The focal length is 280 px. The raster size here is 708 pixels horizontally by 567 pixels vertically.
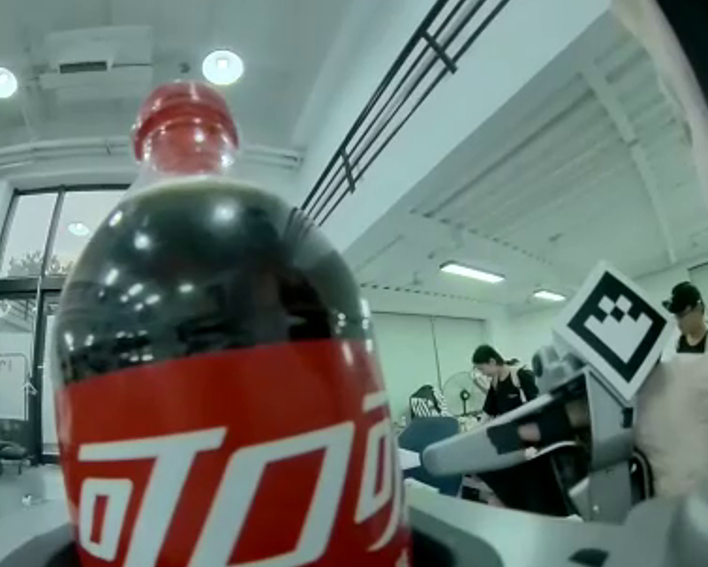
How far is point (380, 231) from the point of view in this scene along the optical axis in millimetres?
3061

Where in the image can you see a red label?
(235, 530)

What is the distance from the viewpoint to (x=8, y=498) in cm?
72.9

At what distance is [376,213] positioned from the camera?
9.351ft

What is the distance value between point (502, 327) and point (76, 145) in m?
9.012

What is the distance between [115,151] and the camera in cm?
342.0

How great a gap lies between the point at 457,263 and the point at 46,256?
5.780 m

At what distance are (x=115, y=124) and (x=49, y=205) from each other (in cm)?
176.9

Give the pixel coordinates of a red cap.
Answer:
[186, 122]

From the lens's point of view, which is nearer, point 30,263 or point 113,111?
point 30,263

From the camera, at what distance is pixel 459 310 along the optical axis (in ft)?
20.176

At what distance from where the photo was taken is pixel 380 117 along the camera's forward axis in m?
2.943

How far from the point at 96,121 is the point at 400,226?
4712mm

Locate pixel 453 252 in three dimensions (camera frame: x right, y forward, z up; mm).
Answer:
(1257, 3810, 408)

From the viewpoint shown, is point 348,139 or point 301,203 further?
point 301,203

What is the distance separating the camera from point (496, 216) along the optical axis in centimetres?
336.6

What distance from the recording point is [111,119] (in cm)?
324.8

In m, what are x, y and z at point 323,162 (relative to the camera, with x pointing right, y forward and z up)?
(-0.357, 4.114, 1.736)

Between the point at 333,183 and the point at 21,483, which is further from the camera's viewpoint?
the point at 333,183
